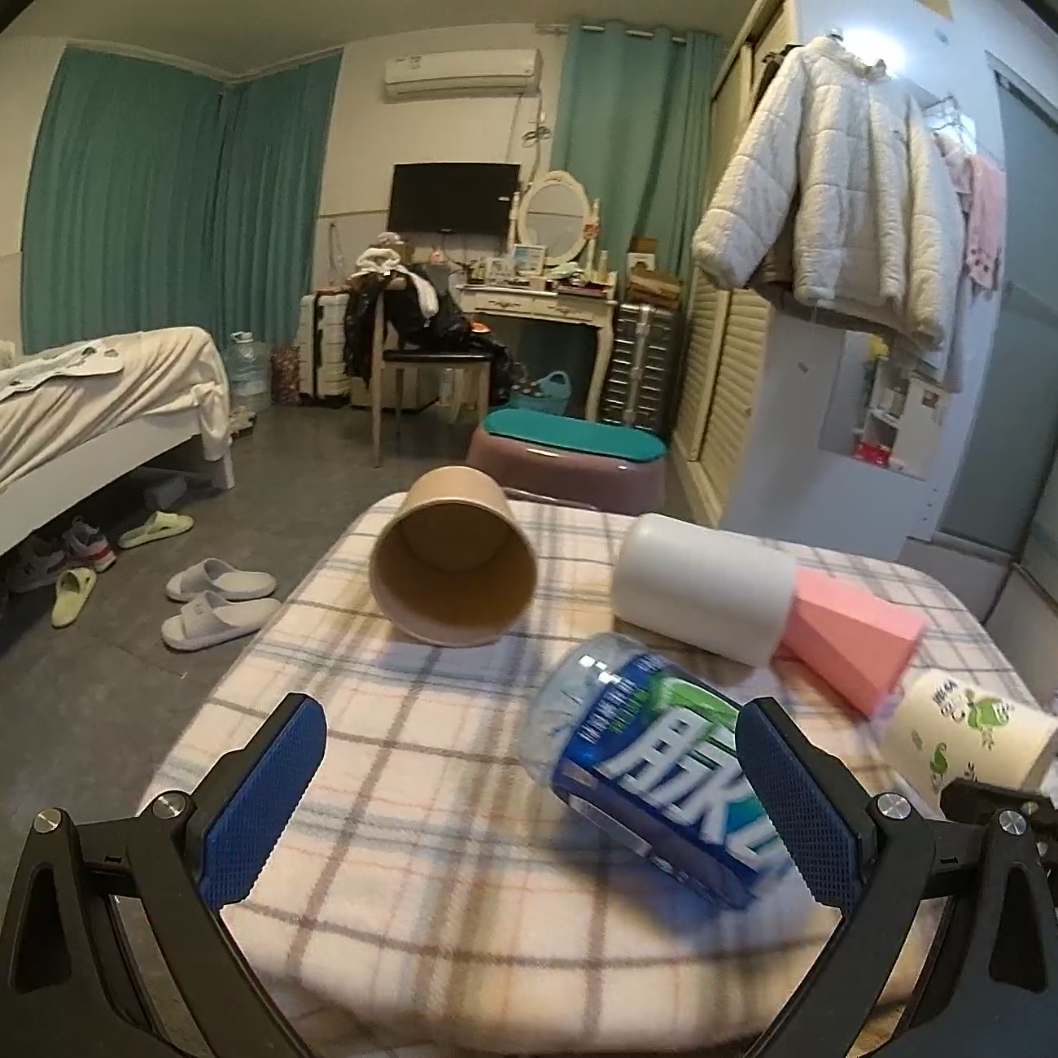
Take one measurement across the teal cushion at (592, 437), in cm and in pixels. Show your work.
Real span ~ 31.4 cm
Opposite edges: (486, 418), (665, 451)
Span in pixels = sqrt((665 - 486)**2 + (451 - 418)**2) = 182 px
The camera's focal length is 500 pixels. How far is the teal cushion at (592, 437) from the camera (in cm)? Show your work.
Depth = focal length * real span / span in pixels = 500 * 31.4 / 182 = 86.3 cm
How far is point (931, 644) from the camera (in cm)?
31.2
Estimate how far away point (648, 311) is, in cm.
204.0
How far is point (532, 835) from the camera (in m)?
0.18
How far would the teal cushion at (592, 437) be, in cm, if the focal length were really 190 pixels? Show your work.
Depth = focal length * real span / span in pixels = 190 * 31.4 / 182 = 32.8 cm
